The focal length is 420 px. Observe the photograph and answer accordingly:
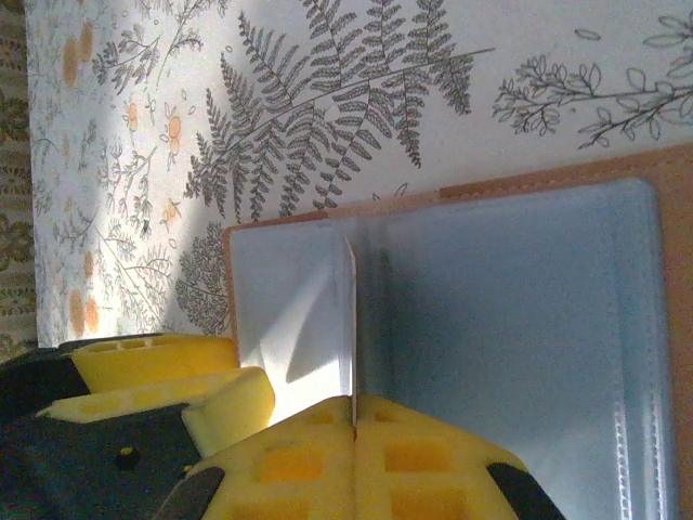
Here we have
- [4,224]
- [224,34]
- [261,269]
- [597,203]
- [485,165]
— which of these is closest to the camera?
[597,203]

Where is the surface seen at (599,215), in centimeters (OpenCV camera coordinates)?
(5.2, -0.9, 8.7)

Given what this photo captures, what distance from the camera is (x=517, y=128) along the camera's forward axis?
10.2 cm

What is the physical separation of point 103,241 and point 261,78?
0.659ft

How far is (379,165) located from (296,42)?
2.45 inches

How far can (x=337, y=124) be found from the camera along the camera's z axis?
0.142 metres

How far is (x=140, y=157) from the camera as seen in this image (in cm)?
25.1

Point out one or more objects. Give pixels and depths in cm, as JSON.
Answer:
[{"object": "edge-on credit card", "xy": [354, 341], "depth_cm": 11.6}, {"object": "card holder", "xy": [509, 325], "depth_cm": 9.9}]

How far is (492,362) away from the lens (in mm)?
102

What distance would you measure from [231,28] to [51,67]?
0.289m

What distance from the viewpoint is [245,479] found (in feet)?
0.201

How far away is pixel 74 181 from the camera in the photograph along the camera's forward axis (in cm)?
33.9

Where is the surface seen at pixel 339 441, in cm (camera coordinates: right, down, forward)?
(-0.2, 3.1, 7.1)

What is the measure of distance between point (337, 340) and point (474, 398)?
0.046 metres

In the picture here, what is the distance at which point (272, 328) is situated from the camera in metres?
0.160

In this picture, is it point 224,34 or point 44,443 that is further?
point 224,34

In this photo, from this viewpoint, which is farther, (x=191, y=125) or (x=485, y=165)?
(x=191, y=125)

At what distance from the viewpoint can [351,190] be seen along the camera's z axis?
13.9 centimetres
